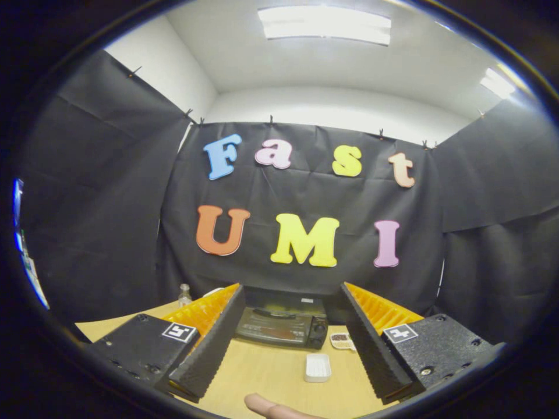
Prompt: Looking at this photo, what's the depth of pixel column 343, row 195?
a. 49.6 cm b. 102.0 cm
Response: b

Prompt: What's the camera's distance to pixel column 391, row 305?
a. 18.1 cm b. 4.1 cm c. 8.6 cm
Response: c

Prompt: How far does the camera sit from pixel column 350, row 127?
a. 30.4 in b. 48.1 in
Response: b

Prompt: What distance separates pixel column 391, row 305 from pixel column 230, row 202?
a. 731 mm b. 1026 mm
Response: b

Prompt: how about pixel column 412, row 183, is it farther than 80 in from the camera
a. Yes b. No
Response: b

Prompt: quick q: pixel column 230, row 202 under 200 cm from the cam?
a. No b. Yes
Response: b

